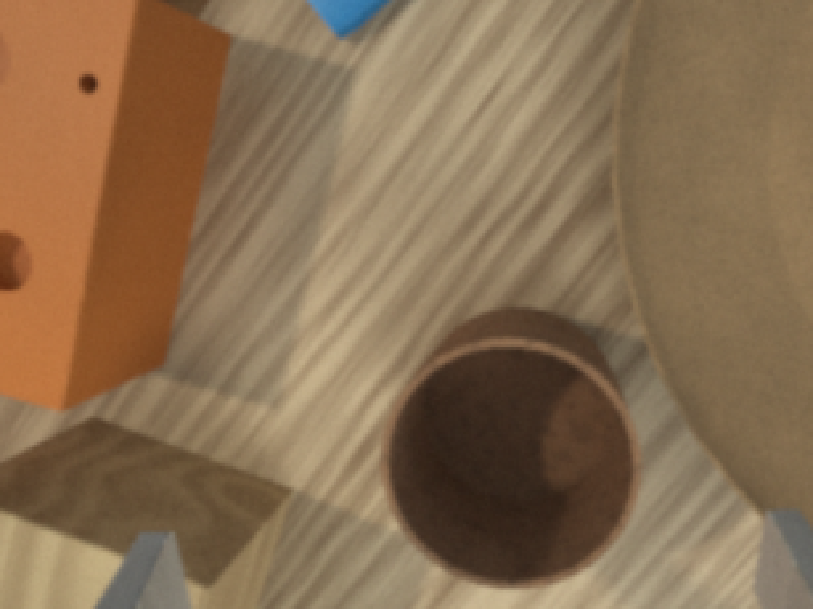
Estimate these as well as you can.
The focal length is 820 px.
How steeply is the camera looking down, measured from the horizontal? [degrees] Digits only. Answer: 77
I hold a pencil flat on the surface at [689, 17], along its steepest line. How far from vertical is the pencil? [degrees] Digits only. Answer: 58
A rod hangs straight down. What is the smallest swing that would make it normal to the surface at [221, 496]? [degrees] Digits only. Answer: 90
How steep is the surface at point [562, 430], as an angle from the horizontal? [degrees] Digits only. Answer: 0
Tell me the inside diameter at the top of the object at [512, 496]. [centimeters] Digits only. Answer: 6
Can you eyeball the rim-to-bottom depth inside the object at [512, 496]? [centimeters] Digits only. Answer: 5
